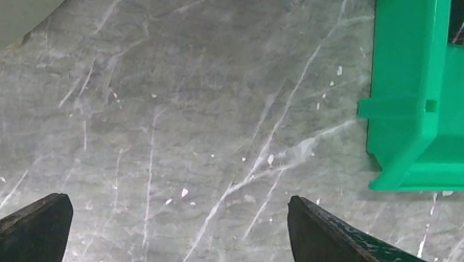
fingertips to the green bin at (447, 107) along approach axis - 5.8in.
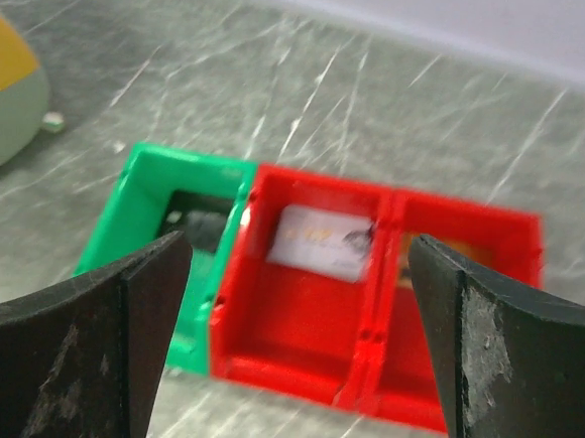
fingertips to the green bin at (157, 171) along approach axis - 7.0in.
